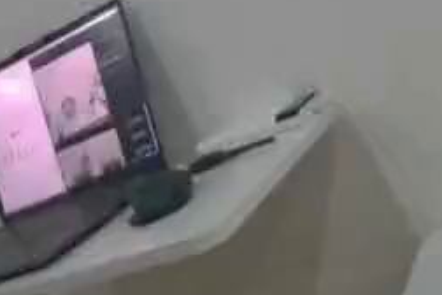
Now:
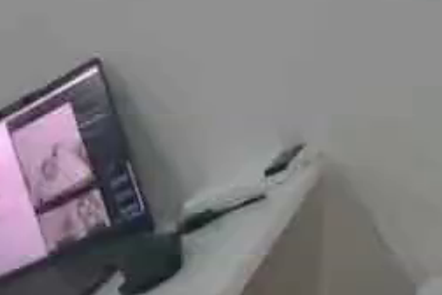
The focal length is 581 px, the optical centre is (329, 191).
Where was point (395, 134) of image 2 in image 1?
[407, 85]
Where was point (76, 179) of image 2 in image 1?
[94, 118]
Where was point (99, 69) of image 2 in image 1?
[119, 9]
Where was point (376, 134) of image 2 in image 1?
[388, 84]
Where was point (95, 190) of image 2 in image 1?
[112, 129]
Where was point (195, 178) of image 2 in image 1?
[209, 120]
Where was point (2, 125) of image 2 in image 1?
[25, 62]
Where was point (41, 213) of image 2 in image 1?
[60, 149]
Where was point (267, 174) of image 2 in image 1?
[278, 119]
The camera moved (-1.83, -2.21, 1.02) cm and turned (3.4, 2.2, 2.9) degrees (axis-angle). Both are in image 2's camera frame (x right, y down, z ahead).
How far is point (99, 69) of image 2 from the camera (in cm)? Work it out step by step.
Same point in image 1: (119, 9)
Lens distortion: small
With the camera's turn undone = (119, 9) rotated by (-3.4, -2.2, -2.9) degrees = (89, 55)
Shift in y = 55 − 69 = -14 px
Pixels from centre = 55 − 191 = -136 px
Depth = (focal length × move down − pixels from centre × move ahead) ÷ shift = (581 × (-2.21) − (-136) × 1.02) ÷ (-14) = (-1284.01 − (-138.72)) ÷ (-14) = -1145.29 ÷ (-14) = 81.8 cm
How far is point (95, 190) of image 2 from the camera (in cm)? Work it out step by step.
Same point in image 1: (112, 129)
Lens distortion: small
With the camera's turn undone = (112, 129) rotated by (-3.4, -2.2, -2.9) degrees = (85, 175)
Shift in y = 175 − 190 = -15 px
Pixels from centre = 175 − 191 = -16 px
Depth = (focal length × move down − pixels from centre × move ahead) ÷ shift = (581 × (-2.21) − (-16) × 1.02) ÷ (-15) = (-1284.01 − (-16.32)) ÷ (-15) = -1267.69 ÷ (-15) = 84.5 cm
